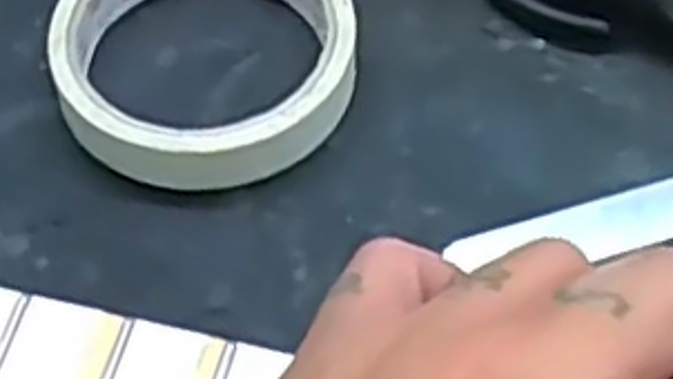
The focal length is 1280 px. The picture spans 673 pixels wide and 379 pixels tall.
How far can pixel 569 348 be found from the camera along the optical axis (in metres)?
0.246

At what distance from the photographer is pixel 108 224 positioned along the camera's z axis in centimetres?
36.6

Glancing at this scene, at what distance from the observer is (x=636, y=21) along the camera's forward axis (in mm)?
396

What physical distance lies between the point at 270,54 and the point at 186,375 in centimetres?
13.3

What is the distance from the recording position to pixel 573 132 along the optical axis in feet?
1.256

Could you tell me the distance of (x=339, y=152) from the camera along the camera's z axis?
378mm

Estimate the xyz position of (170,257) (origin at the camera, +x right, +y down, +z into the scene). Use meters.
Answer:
(-0.047, 0.019, 0.360)

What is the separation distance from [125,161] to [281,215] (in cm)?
4.8

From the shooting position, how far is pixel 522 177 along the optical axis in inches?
14.71

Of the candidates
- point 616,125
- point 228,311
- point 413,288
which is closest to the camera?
point 413,288

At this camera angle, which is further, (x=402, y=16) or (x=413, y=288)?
(x=402, y=16)

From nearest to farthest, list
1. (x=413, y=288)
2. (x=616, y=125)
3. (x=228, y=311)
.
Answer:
(x=413, y=288) → (x=228, y=311) → (x=616, y=125)

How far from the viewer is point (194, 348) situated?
306mm

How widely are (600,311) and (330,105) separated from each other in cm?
15.1

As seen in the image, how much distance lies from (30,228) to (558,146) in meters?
0.156

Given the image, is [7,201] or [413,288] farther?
[7,201]

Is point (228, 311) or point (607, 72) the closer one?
point (228, 311)

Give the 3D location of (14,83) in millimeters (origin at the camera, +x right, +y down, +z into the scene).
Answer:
(-100, -33, 392)

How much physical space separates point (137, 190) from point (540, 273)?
5.51 inches

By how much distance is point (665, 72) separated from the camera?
1.308ft

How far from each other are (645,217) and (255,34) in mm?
132

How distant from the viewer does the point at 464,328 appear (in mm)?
256

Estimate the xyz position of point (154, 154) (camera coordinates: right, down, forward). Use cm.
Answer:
(-5.2, -1.0, 36.2)
